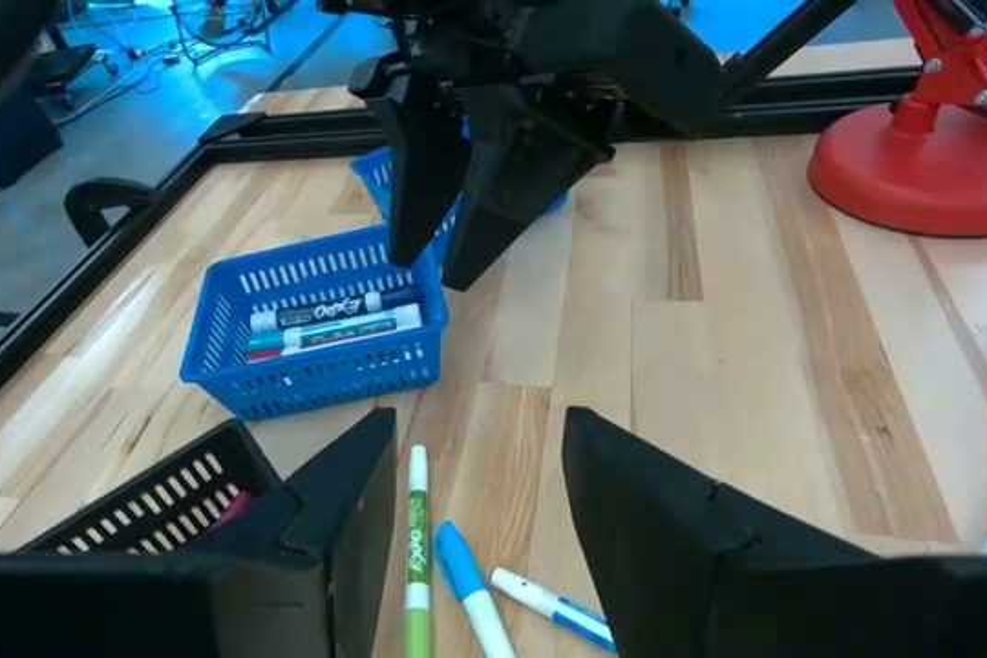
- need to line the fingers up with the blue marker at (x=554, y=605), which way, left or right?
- Right.
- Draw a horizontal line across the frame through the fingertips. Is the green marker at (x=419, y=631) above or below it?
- Below.
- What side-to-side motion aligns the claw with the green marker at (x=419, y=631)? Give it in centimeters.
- 1.5 cm to the left.
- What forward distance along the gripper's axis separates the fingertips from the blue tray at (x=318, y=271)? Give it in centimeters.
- ~30.5 cm.
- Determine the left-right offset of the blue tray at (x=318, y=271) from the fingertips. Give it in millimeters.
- 88 mm to the left.
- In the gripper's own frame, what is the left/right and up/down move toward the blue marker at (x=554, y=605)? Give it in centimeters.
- 4.3 cm to the right, 13.8 cm down.
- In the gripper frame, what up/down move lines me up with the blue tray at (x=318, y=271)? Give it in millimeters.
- 44 mm down.
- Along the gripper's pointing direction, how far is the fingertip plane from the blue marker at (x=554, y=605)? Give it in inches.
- ~3.9 in.
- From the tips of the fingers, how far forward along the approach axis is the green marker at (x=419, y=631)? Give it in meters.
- ~0.097 m.
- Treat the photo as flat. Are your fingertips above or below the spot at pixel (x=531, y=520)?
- Above.
